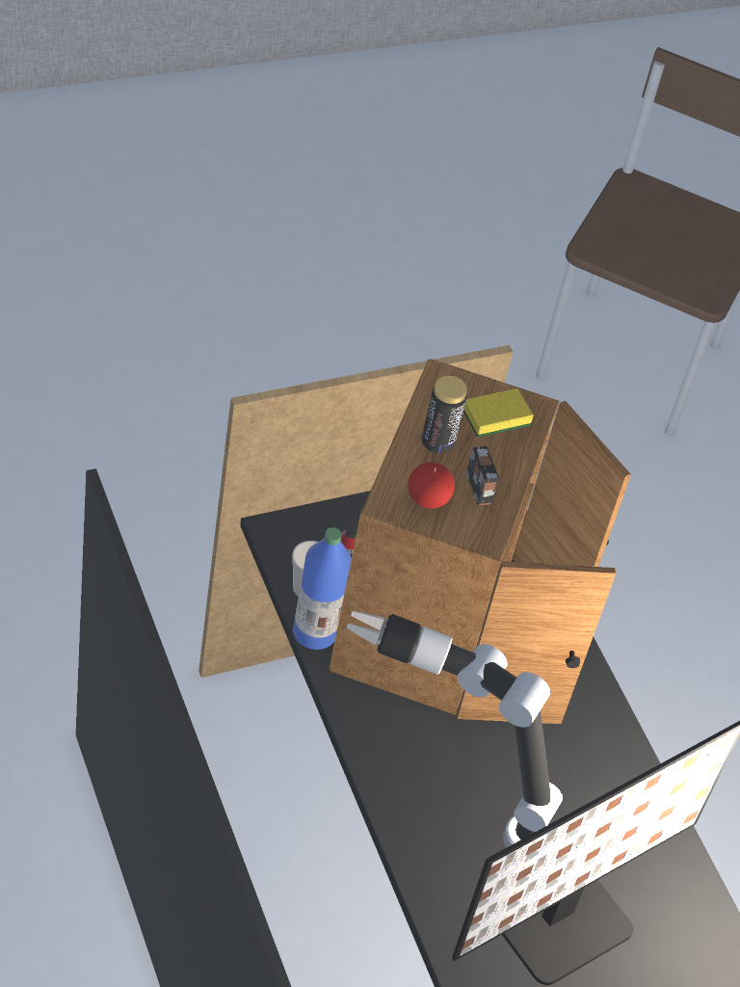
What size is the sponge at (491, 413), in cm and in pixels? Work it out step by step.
Real size: about 11.8 cm
Endpoints: (467, 419), (527, 405)
Apparent size = sqrt((527 - 467)^2 + (419 - 405)^2) = 62 px
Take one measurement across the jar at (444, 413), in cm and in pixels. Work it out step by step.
Real size: about 6.1 cm
Endpoints: (428, 410), (461, 418)
Apparent size = sqrt((461 - 428)^2 + (418 - 410)^2) = 34 px
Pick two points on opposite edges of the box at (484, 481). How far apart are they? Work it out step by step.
Real size: about 10.2 cm
Endpoints: (472, 449), (492, 502)
Apparent size = sqrt((492 - 472)^2 + (502 - 449)^2) = 57 px
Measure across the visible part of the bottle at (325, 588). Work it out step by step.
Real size: about 8.5 cm
Endpoints: (301, 584), (344, 592)
Apparent size = sqrt((344 - 301)^2 + (592 - 584)^2) = 44 px
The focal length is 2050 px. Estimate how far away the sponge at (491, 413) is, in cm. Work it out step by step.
Depth = focal length * real size / apparent size = 2050 * 11.8 / 62 = 390.2 cm
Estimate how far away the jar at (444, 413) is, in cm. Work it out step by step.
Depth = focal length * real size / apparent size = 2050 * 6.1 / 34 = 367.8 cm
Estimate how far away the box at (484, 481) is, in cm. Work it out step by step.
Depth = focal length * real size / apparent size = 2050 * 10.2 / 57 = 366.8 cm
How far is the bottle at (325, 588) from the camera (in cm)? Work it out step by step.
Depth = focal length * real size / apparent size = 2050 * 8.5 / 44 = 396.0 cm
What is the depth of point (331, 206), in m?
5.891
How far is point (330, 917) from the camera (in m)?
4.435
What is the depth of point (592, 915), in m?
3.720
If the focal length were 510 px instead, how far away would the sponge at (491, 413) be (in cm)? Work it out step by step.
Depth = focal length * real size / apparent size = 510 * 11.8 / 62 = 97.1 cm
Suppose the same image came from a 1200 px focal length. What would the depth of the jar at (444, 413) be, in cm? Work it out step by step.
Depth = focal length * real size / apparent size = 1200 * 6.1 / 34 = 215.3 cm
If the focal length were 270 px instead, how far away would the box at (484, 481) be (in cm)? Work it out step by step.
Depth = focal length * real size / apparent size = 270 * 10.2 / 57 = 48.3 cm
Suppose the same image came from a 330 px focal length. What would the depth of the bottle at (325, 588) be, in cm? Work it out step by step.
Depth = focal length * real size / apparent size = 330 * 8.5 / 44 = 63.8 cm
